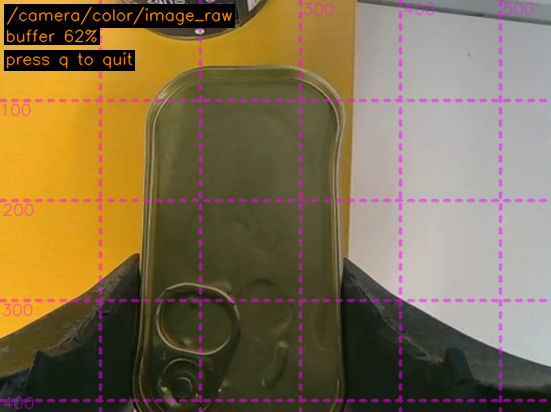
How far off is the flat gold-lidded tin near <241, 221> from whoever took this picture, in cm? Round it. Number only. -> 13
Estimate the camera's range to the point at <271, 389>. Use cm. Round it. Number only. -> 12
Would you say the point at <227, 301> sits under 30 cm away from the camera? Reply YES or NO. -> YES
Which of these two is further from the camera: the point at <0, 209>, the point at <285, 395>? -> point at <0, 209>
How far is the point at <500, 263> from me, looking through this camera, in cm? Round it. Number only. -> 53
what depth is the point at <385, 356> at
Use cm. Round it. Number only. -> 9
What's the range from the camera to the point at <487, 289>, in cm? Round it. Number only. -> 52
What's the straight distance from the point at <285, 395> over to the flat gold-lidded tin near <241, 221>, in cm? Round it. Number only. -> 5
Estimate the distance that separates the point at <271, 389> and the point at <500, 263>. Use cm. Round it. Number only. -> 47
